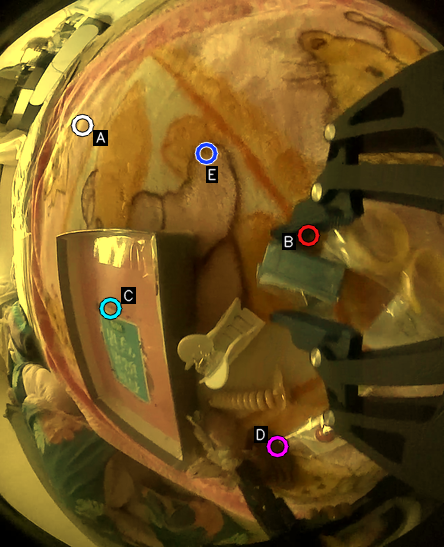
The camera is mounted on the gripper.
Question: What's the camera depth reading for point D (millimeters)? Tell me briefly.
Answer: About 143 millimeters from the camera.

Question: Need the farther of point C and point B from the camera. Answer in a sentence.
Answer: That's point C.

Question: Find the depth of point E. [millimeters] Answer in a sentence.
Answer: I'd estimate 140 millimeters.

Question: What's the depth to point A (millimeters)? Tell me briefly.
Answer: 231 millimeters or so.

